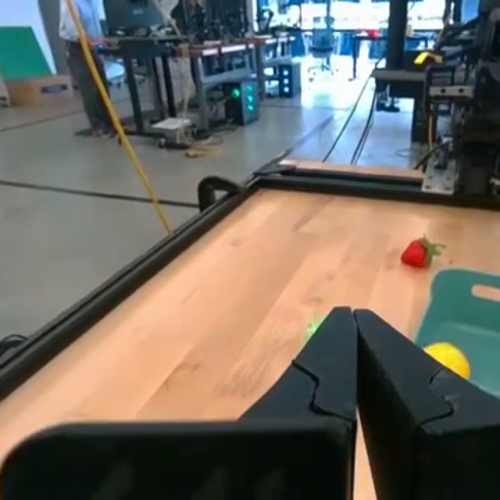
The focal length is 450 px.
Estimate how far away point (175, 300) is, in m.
0.492
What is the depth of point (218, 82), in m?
4.926
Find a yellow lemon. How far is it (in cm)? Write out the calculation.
Position in the image: (453, 354)
Endpoints: (434, 345), (470, 370)
Apparent size = sqrt((470 - 434)^2 + (370 - 345)^2) = 44 px
Real size ≈ 3.2 cm
Depth = focal length * real size / apparent size = 450 * 3.2 / 44 = 32.7 cm
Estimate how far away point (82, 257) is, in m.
2.490
